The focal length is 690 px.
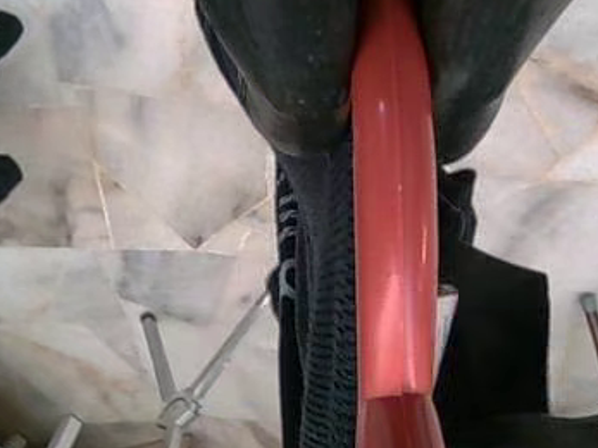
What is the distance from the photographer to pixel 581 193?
100.6 centimetres

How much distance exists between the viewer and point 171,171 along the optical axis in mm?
1139

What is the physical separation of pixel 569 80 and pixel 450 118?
90.9cm

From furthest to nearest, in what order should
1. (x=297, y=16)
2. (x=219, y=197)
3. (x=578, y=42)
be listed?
(x=219, y=197) → (x=578, y=42) → (x=297, y=16)

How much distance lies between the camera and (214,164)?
1113mm

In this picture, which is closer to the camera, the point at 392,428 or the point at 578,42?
the point at 392,428

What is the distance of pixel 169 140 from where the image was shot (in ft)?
3.607

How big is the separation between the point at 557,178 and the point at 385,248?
1.008 meters

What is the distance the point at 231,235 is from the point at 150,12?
40.8 centimetres

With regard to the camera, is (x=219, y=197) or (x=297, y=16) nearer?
(x=297, y=16)

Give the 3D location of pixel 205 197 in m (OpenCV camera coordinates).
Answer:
(-0.156, -0.046, 1.161)

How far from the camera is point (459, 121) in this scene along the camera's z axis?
0.254 ft

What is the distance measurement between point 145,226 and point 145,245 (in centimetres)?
4.6

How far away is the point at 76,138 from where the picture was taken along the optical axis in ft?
3.728

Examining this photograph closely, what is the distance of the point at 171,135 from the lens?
1.091 metres

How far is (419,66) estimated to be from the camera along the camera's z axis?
6.6 cm

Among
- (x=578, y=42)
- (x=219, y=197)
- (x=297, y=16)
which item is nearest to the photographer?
(x=297, y=16)

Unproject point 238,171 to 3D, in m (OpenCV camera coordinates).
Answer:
(-0.097, -0.085, 1.111)

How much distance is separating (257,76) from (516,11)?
1.03 inches

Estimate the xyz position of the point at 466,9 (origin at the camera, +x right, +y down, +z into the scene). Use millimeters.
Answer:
(15, -20, 62)

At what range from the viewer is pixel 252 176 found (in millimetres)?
1113

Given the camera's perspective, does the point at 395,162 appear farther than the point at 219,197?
No

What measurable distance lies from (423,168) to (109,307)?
1.406 meters
